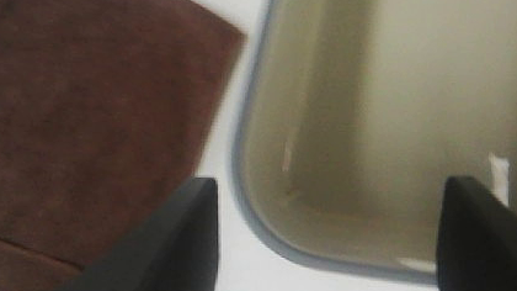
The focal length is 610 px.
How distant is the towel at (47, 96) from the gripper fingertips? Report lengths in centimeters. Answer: I'd put it at 35.2 centimeters.
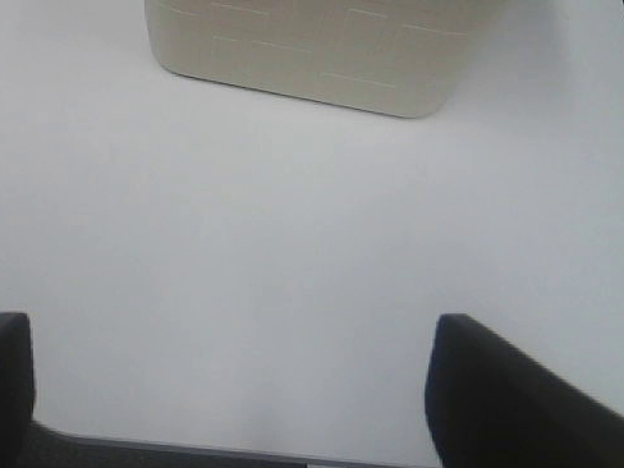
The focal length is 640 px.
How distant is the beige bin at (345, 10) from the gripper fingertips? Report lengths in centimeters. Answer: I'd put it at 23.5 centimeters.
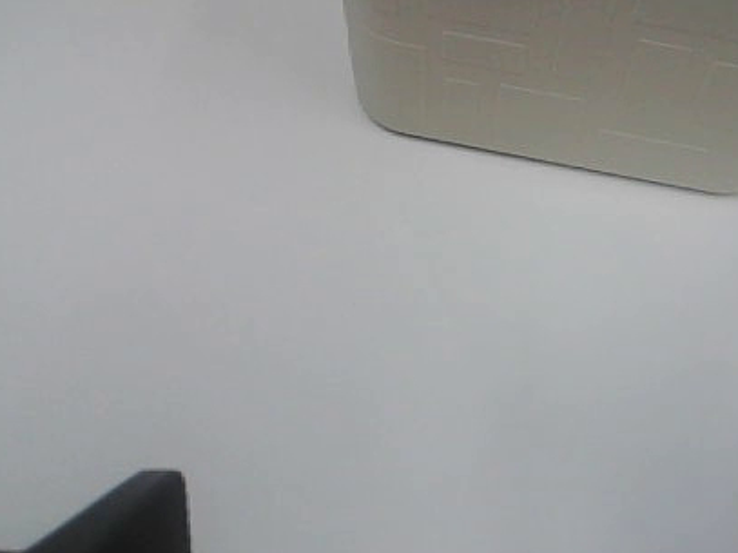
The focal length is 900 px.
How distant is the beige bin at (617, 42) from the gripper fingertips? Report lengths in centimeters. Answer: I'd put it at 23.6 centimeters.
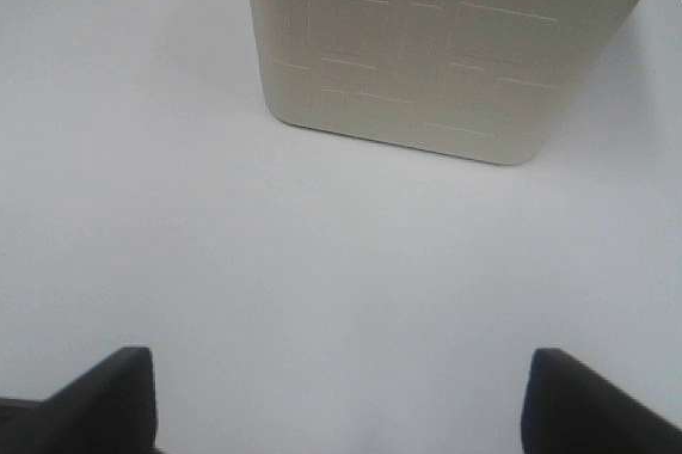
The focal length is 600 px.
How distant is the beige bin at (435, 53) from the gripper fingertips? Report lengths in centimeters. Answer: I'd put it at 23.1 centimeters.
